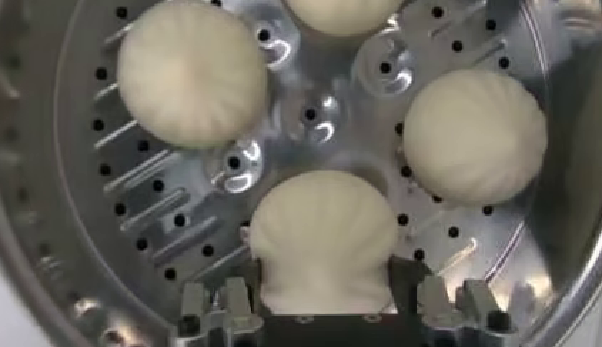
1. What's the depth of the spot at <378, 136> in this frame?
27 cm.
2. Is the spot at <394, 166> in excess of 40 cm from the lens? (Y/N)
N.
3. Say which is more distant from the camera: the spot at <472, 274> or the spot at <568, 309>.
The spot at <472, 274>.
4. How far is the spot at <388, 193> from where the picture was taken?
27 cm.
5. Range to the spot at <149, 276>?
27 cm.
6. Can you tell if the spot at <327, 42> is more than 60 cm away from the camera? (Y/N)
N.
